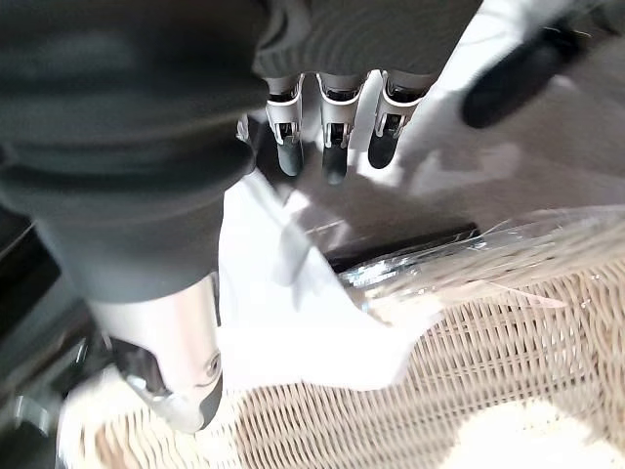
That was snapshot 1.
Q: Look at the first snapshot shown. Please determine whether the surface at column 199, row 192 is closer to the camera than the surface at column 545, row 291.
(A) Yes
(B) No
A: A
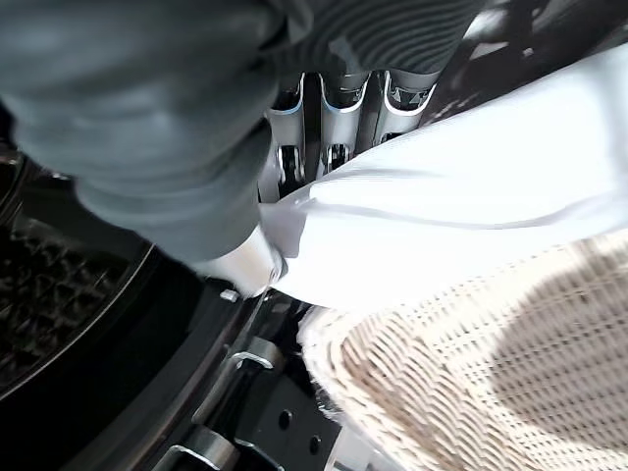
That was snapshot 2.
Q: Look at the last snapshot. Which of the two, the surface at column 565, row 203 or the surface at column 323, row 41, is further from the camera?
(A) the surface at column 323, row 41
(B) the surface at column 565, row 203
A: B
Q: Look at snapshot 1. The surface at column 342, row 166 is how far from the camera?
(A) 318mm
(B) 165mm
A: B
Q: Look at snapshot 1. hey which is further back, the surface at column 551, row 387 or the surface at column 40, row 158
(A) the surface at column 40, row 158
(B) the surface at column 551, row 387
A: B
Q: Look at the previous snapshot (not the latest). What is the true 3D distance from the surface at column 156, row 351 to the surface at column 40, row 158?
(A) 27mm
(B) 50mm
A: B
